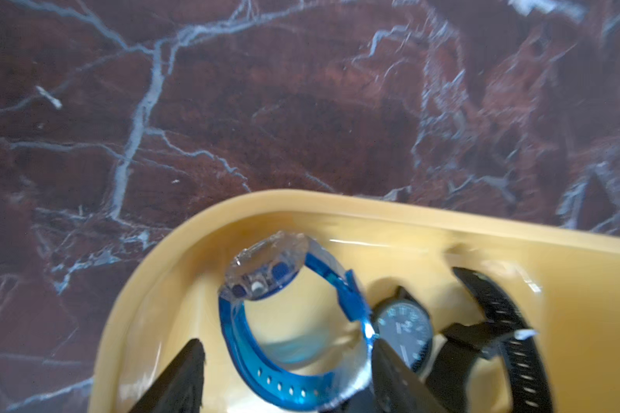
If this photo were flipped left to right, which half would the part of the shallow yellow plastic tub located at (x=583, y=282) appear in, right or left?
left
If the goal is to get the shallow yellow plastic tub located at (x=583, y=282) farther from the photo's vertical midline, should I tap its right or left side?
left
